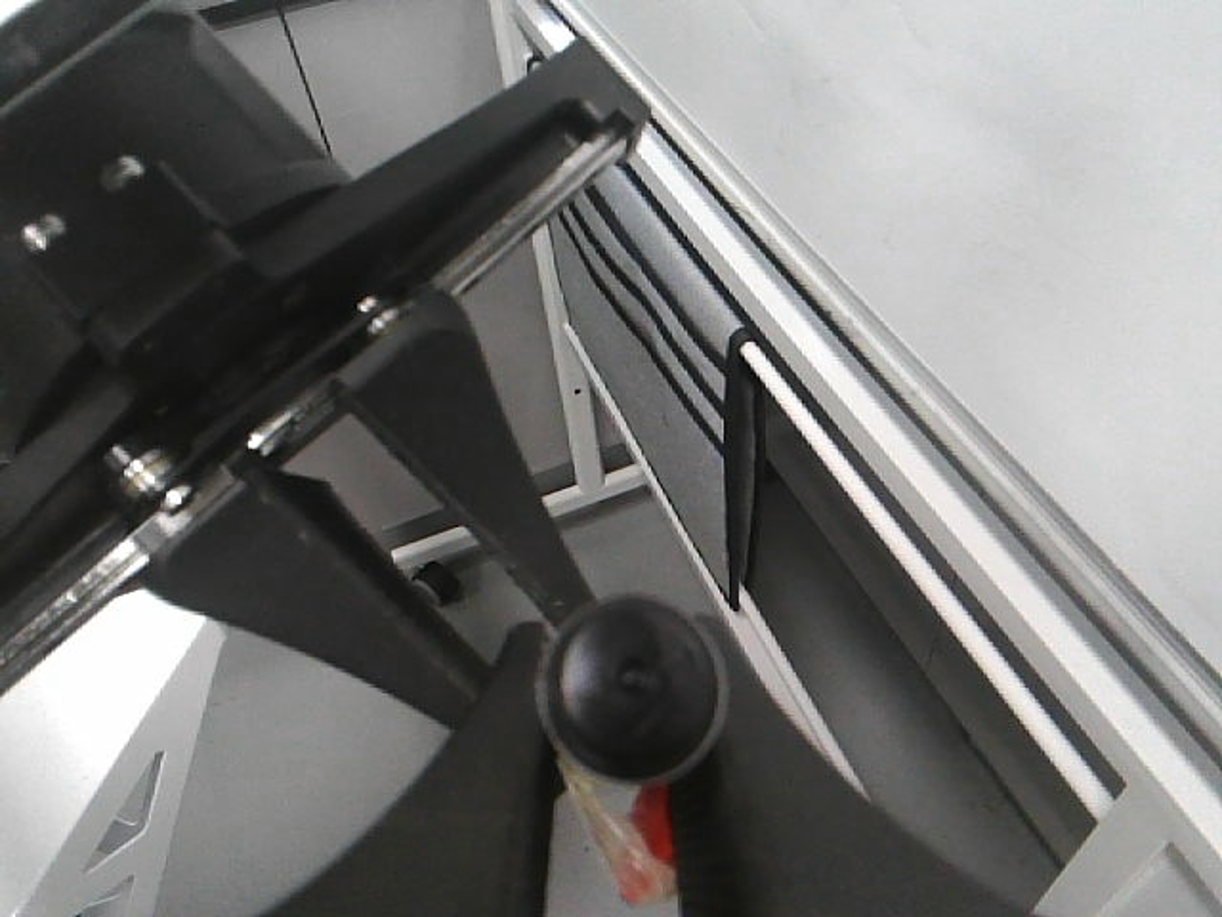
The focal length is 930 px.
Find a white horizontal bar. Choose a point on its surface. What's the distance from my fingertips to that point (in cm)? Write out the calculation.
Where the fingertips would meet: at (624, 692), depth ≈ 11.7 cm
White horizontal bar: at (1072, 765), depth ≈ 35.3 cm
Forward = object depth - fingertip depth = 35.3 - 11.7 = 23.6 cm
Right of the fingertips ≈ 16.9 cm
Down from the fingertips ≈ 9.1 cm
Total distance = √(forward² + right² + down²) = √(23.6² + 16.9² + 9.1²) = 30.4 cm
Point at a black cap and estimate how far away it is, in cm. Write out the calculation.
Pixel: (634, 673)
Edges: (550, 648), (719, 733)
Span in the image = √((719 - 550)² + (733 - 648)²) = 189 px
Actual span ≈ 1.7 cm
Depth = focal length · actual span / span in the image = 930 · 1.7 / 189 = 8.4 cm
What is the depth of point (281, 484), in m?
0.14
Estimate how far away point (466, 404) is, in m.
0.14
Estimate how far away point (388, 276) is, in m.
0.15
